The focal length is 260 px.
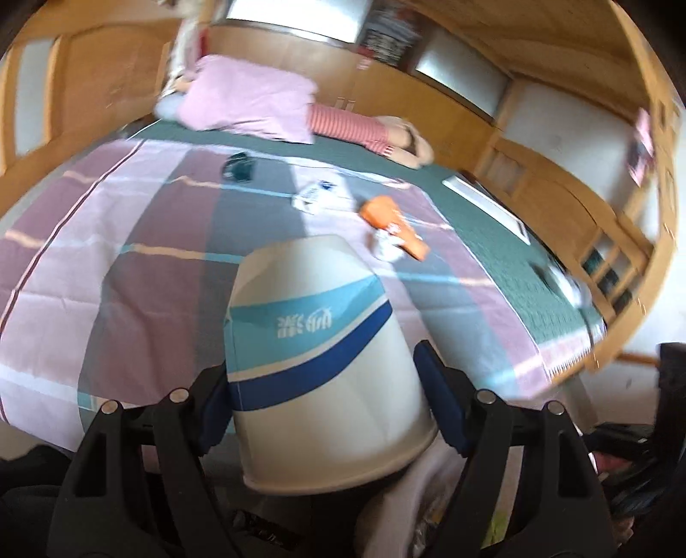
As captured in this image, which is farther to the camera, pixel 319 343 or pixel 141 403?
pixel 141 403

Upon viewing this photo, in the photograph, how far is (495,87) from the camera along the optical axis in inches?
49.44

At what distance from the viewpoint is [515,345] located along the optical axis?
1.270 ft

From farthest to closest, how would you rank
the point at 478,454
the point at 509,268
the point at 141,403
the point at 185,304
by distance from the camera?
the point at 509,268
the point at 185,304
the point at 141,403
the point at 478,454

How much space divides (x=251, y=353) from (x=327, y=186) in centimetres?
51.2

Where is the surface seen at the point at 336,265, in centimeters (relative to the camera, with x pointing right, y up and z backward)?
(0.2, 0.4, -9.6)

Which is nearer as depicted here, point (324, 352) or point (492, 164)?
point (324, 352)

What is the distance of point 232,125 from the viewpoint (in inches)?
28.76

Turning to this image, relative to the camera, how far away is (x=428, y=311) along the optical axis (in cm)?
37.7

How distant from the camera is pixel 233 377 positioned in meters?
0.081

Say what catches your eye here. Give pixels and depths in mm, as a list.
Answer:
- pink pillow (249, 99): 741 mm
- white paper cup (317, 344): 83 mm
- checked bedspread (129, 258): 261 mm
- crumpled white wrapper (317, 195): 493 mm
- orange wrapper (395, 223): 479 mm
- striped doll (369, 129): 1064 mm

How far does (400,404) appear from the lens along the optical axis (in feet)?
0.254

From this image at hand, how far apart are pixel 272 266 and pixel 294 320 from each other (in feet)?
0.072

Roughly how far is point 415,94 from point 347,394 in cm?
172.8

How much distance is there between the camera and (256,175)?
537 millimetres

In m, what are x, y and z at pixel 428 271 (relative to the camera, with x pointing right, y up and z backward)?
(0.176, 0.009, -0.463)

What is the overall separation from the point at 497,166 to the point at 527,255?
1.011 m

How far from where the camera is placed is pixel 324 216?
1.596ft
